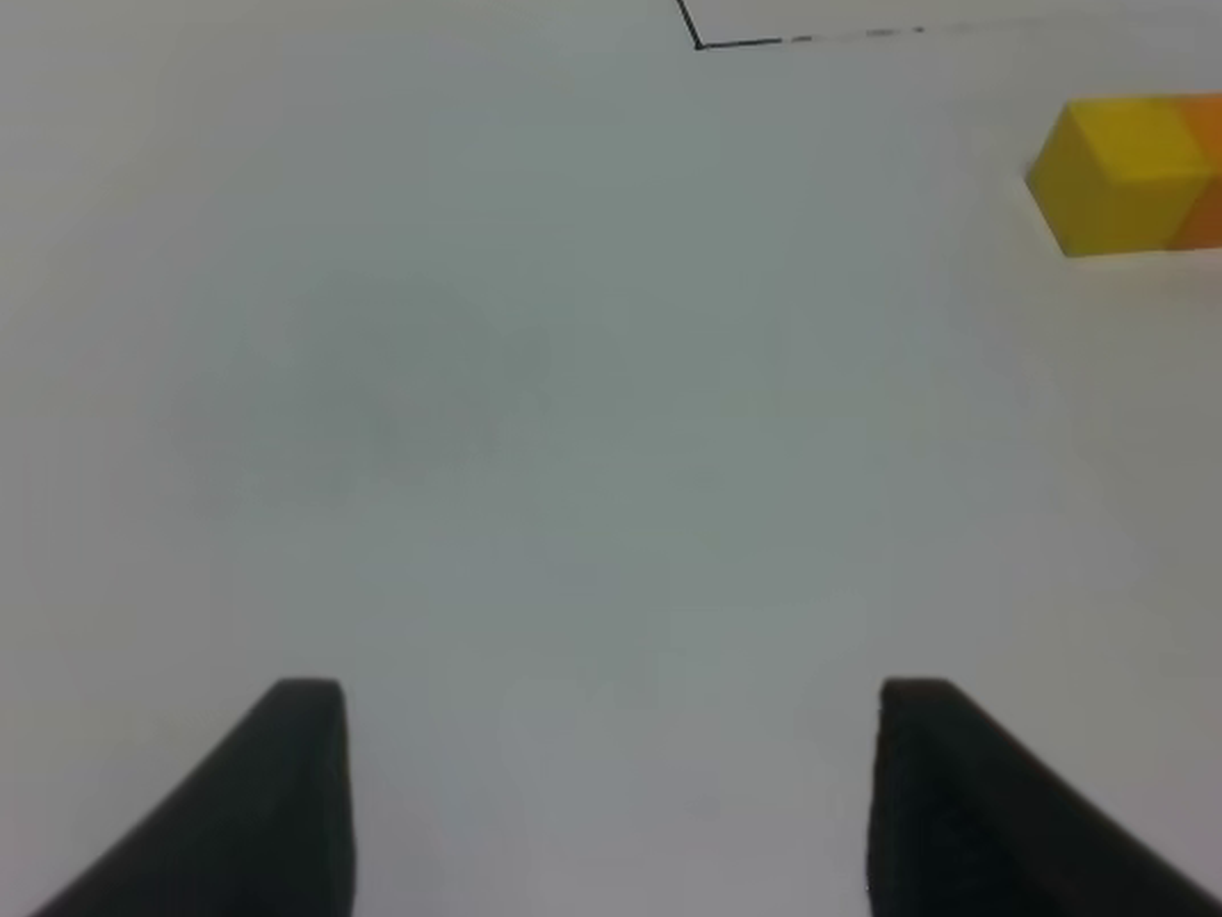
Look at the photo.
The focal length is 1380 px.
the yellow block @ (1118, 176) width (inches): 2.4
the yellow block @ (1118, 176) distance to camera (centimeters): 45.9
